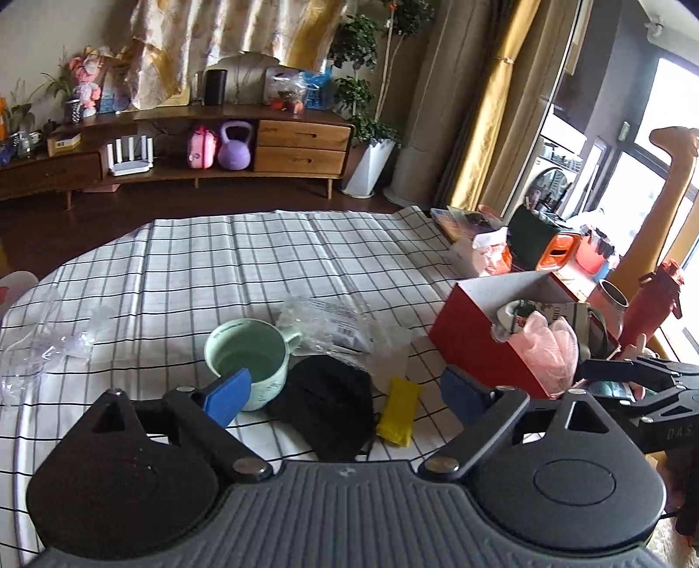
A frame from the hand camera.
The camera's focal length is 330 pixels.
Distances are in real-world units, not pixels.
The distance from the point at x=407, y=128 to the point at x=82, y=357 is 1940 mm.
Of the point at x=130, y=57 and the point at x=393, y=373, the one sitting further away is the point at x=130, y=57.
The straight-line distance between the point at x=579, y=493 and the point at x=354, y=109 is 1916 mm.
